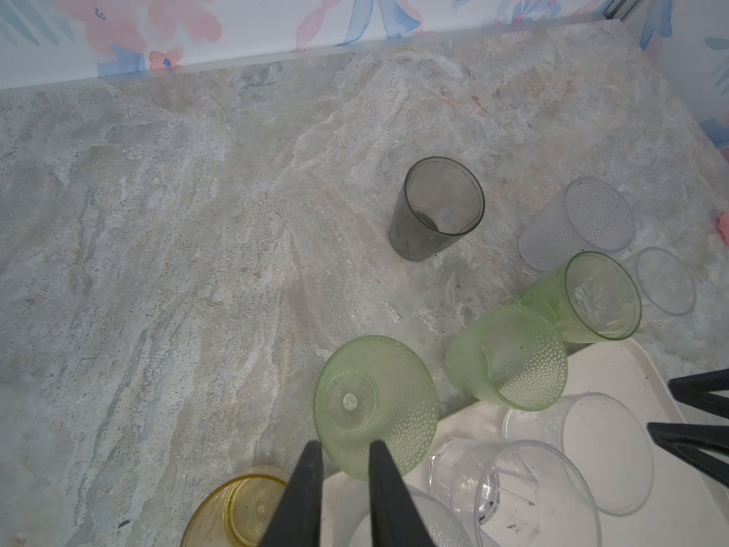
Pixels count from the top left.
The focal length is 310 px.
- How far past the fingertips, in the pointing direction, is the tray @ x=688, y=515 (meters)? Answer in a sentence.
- Depth-wise, along the approach, the tray @ x=688, y=515 lies in front of the fingers by 0.102 metres.
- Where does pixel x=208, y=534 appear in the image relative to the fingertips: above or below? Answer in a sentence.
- In the image, pixel x=208, y=534 is below the fingertips.
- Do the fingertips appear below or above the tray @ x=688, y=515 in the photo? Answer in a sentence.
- The fingertips appear above the tray @ x=688, y=515 in the photo.
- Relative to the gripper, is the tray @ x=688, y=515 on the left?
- Nope.
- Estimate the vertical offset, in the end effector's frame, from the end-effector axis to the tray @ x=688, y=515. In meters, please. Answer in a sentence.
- Measured in the wrist cam image, the tray @ x=688, y=515's vertical distance from the end effector's aim line is 0.233 metres down.
